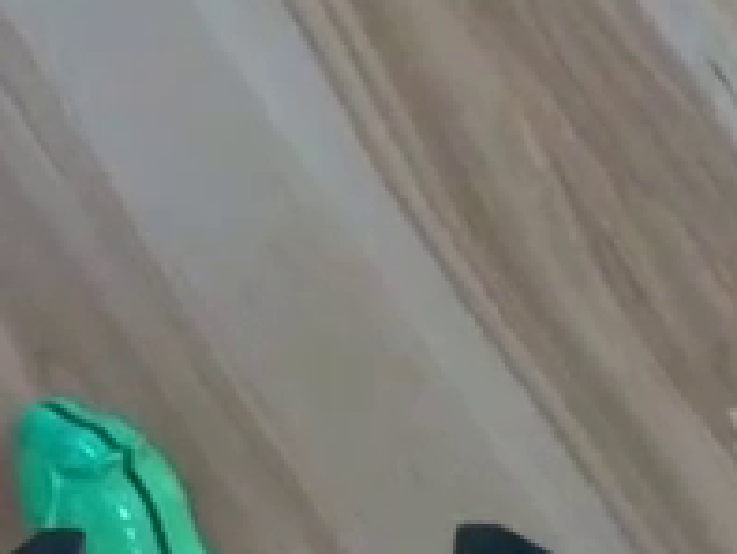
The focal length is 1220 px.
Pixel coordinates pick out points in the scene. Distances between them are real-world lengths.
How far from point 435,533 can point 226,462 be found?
0.156ft

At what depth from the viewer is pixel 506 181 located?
274 millimetres

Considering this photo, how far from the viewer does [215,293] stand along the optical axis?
26.8cm

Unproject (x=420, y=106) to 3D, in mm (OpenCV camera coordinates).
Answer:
(10, -36, 273)

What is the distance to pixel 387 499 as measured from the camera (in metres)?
0.264

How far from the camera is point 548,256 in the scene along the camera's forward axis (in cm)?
27.4

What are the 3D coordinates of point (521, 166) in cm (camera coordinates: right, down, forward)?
(3.2, -2.3, 27.4)

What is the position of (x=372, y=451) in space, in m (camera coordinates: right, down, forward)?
(0.000, 0.038, 0.265)

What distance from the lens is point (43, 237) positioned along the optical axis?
0.870 ft

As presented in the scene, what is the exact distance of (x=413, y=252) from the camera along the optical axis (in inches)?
10.67

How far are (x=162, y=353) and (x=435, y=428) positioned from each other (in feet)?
0.202

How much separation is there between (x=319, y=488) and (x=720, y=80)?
0.122 metres

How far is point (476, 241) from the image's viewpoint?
0.894ft

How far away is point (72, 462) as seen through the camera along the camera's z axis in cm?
23.5

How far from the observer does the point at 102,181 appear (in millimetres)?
266
